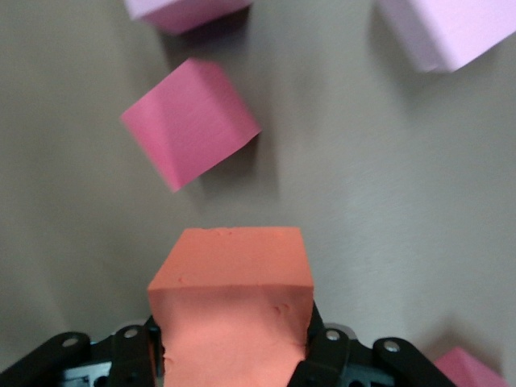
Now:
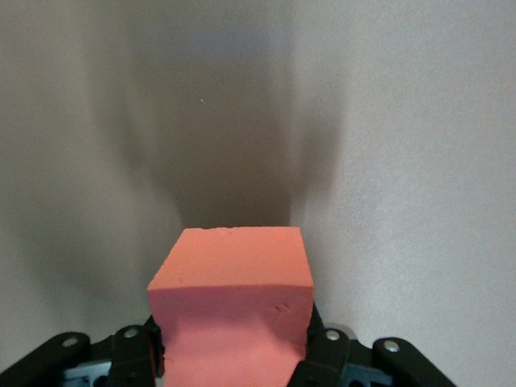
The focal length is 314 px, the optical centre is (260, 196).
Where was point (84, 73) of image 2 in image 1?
out of view
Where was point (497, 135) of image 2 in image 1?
hidden
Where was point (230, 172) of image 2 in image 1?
[71, 268]
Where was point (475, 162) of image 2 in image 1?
hidden
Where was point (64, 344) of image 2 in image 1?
on the gripper
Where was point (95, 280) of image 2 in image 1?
[20, 337]
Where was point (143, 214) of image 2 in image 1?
[35, 295]
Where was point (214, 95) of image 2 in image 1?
[48, 230]
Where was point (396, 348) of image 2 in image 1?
on the gripper
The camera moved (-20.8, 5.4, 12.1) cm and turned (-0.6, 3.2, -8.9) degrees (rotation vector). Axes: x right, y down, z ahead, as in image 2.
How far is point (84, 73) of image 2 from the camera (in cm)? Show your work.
Match in image 1: out of view, so can't triangulate
Depth by eye ≈ 18.6 cm
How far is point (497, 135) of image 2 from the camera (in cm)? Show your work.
Match in image 1: hidden, so can't triangulate
Depth by eye ≈ 16.5 cm
